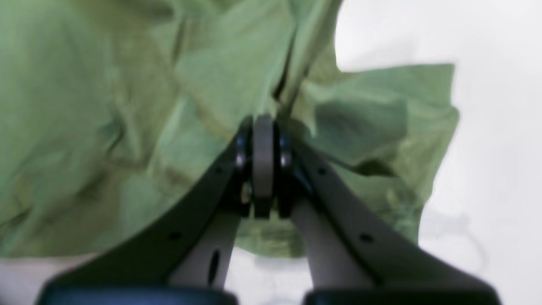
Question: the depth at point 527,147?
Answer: The depth is 140 mm.

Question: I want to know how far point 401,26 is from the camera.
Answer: Around 139 mm.

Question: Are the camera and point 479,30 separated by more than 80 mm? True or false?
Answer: True.

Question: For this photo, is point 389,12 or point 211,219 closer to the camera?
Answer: The nearer one is point 211,219.

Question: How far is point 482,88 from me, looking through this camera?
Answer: The camera is 138 mm from point 482,88.

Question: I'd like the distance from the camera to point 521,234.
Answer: I'd say 156 mm.

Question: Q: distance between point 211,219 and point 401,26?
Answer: My estimate is 150 mm.

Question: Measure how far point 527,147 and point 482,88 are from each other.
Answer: 46 mm or so.

